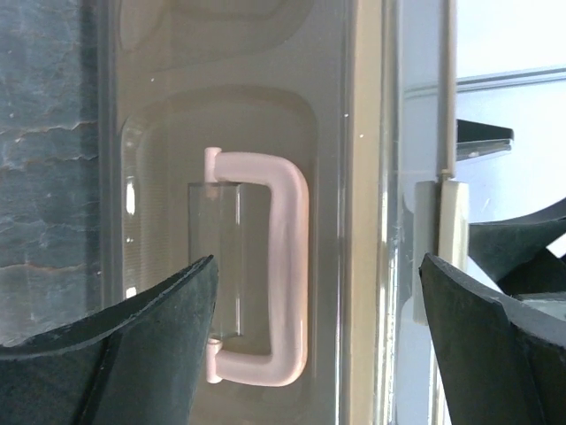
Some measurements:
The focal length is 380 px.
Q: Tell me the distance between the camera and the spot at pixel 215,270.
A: 0.147 meters
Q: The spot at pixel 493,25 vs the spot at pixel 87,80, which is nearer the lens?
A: the spot at pixel 87,80
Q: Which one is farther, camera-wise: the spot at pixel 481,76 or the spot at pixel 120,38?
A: the spot at pixel 481,76
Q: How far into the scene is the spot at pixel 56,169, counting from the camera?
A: 0.267 meters
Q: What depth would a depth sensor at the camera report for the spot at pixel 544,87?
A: 0.807 meters
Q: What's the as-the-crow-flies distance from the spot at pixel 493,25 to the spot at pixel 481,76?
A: 0.192 meters
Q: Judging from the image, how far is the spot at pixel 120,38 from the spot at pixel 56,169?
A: 0.105 meters
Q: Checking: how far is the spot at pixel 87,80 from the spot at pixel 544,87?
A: 0.920 meters
